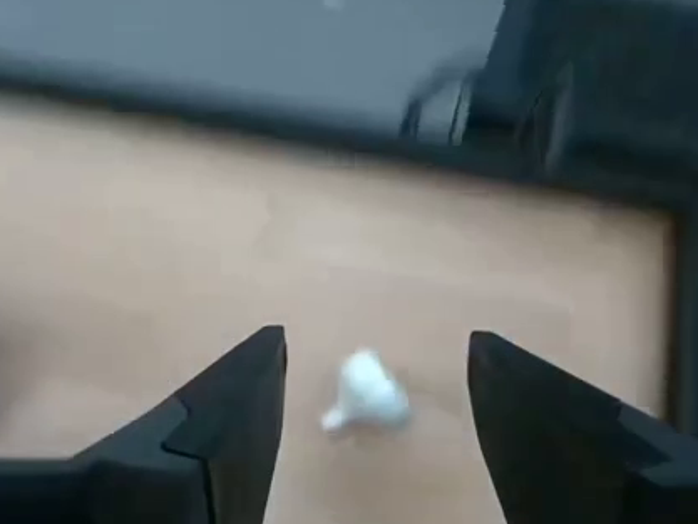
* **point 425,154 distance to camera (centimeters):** 32
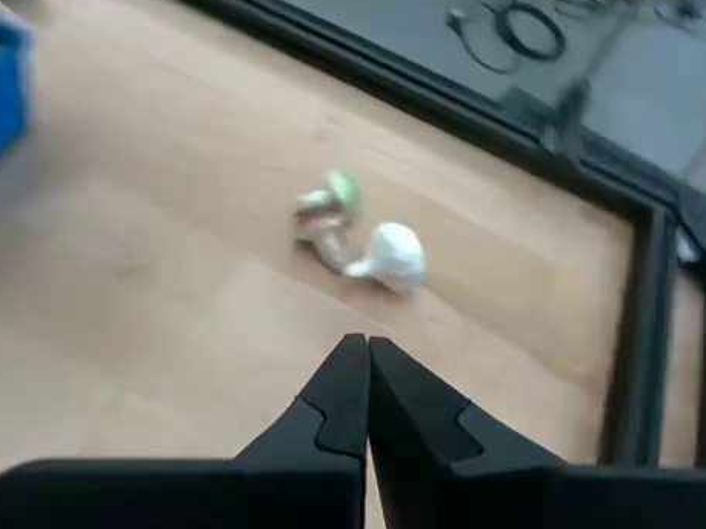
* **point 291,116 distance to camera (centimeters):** 33
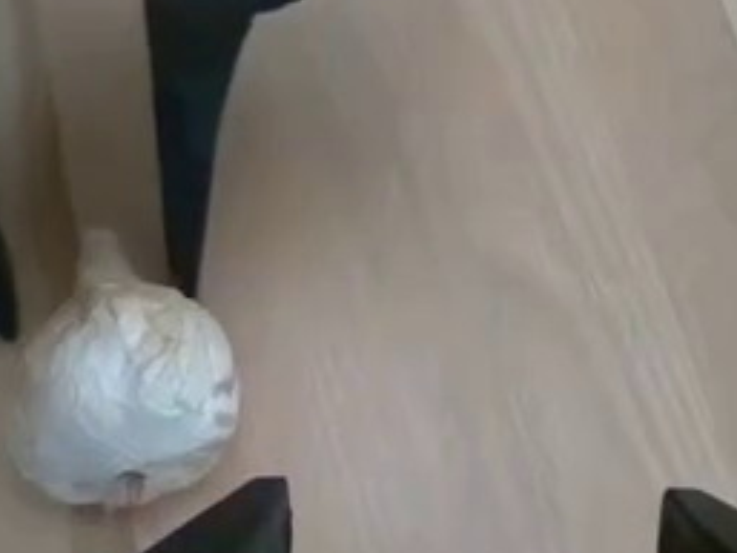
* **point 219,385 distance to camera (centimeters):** 18
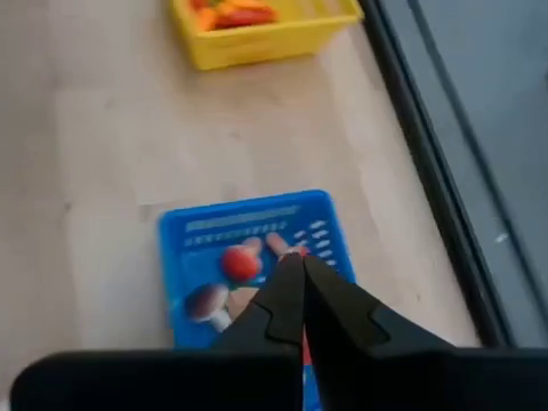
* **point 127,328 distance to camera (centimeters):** 24
